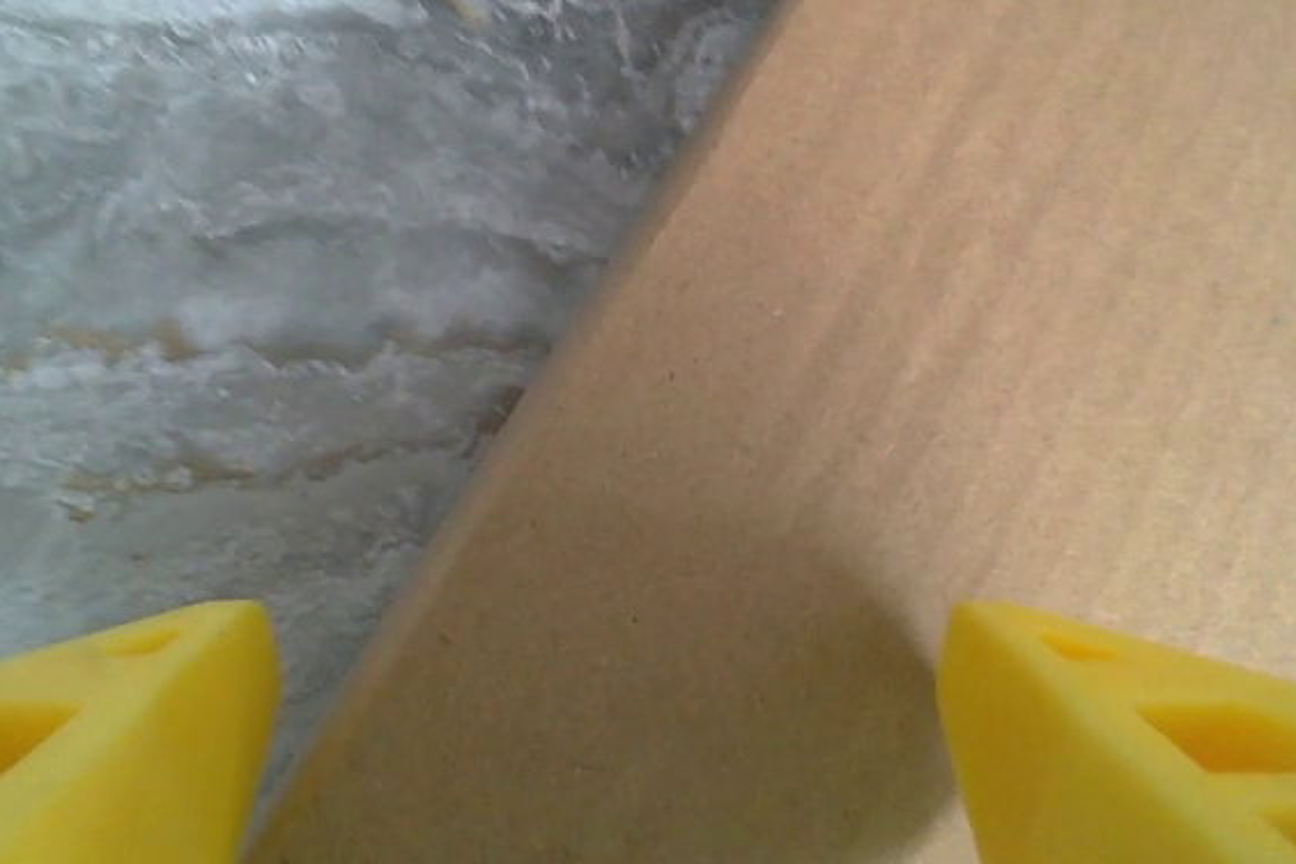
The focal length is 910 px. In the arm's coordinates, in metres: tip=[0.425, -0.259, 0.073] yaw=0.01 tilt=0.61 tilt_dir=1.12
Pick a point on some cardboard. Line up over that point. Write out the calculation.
Cardboard: at (952, 221)
Going straight down, the gripper lands at: (606, 652)
Gap right in the picture ≈ 0.041 m
Gap up in the picture ≈ 0.048 m
Picture right, in the arm's axes = (cos(yaw), sin(yaw)) = (cos(0.01), sin(0.01)) = (1.000, 0.010)
Picture up, in the arm's axes = (-sin(yaw), cos(yaw)) = (-0.010, 1.000)
Move = gap right × picture right + gap up × picture up = 0.041 × (1.000, 0.010) + 0.048 × (-0.010, 1.000) = (0.041, 0.048) m
Target = tip + move = (0.425, -0.259) + (0.041, 0.048) = (0.466, -0.211) m
Length of the move = √(0.041² + 0.048²) = 0.063 m
Lined up before the move (within 0.02 m)? 0.063 ≥ 0.02, so no
